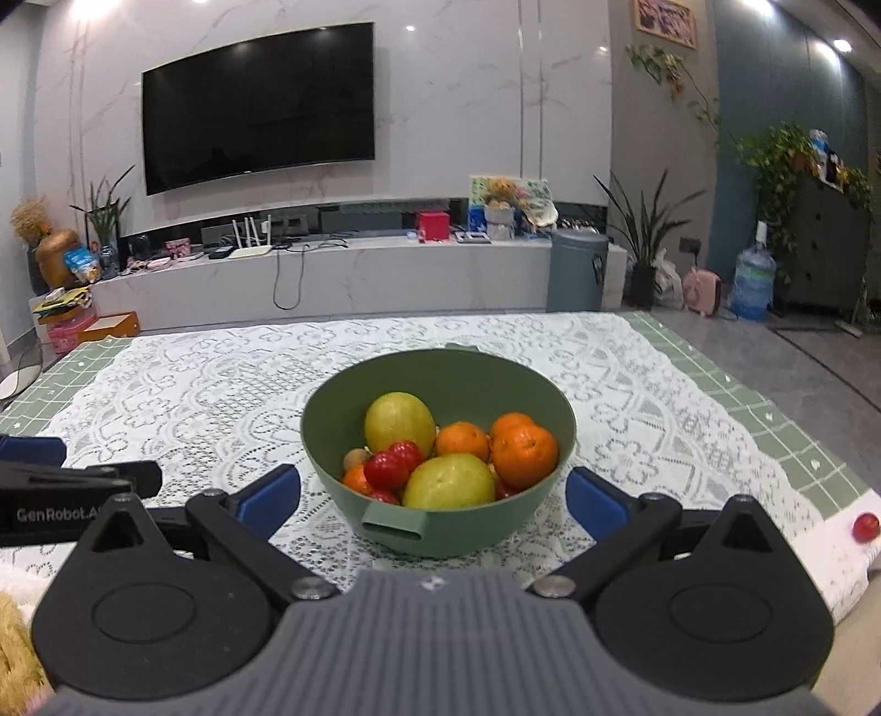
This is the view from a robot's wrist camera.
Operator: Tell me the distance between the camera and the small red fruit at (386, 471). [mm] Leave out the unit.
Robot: 262
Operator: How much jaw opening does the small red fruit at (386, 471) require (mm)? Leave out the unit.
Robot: 28
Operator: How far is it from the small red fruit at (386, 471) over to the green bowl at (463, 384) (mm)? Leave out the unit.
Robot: 134
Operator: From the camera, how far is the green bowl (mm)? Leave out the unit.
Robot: 371
